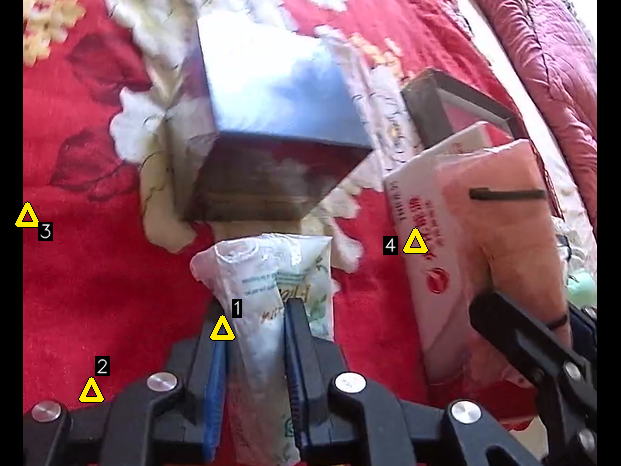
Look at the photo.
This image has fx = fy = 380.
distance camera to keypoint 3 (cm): 12.5
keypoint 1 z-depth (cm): 10.4
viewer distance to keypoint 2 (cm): 12.0
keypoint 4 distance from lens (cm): 23.9
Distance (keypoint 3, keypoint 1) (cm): 9.9
